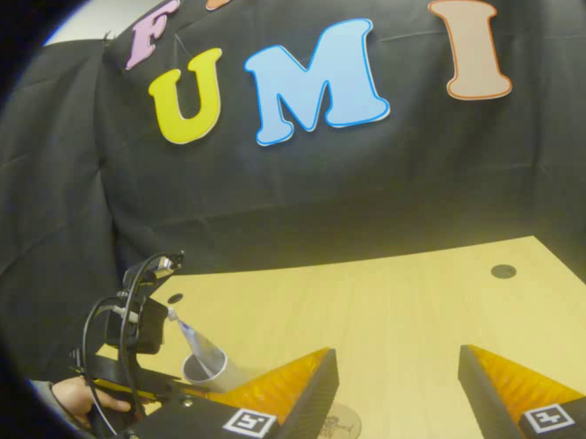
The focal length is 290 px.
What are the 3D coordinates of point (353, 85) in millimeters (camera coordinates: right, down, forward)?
(110, -344, 566)

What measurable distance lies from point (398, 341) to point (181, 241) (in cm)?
82.3

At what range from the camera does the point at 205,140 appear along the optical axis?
79.1cm

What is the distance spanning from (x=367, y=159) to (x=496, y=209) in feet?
1.075

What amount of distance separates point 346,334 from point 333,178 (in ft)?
1.341

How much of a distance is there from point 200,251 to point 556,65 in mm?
1153

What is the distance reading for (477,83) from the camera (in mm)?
438

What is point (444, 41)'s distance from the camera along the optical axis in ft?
1.438

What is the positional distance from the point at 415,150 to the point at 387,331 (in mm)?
426

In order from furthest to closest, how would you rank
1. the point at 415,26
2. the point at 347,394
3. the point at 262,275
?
1. the point at 262,275
2. the point at 415,26
3. the point at 347,394

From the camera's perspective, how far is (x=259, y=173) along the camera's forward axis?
746mm

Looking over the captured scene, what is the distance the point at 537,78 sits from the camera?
36.1 centimetres

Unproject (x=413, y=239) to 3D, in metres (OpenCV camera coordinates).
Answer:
(0.284, 0.053, 0.625)

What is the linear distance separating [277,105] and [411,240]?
510 millimetres

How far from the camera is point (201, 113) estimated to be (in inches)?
30.46

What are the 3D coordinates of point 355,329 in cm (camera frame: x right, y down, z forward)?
(8.7, 19.4, 40.2)

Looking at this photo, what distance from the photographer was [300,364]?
0.414 ft

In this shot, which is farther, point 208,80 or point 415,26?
point 208,80

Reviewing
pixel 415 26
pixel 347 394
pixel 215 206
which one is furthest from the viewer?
pixel 215 206

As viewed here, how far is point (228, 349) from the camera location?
17.18 inches

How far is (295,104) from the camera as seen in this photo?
64.5cm

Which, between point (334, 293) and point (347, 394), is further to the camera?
point (334, 293)

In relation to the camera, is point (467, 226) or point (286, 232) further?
point (286, 232)
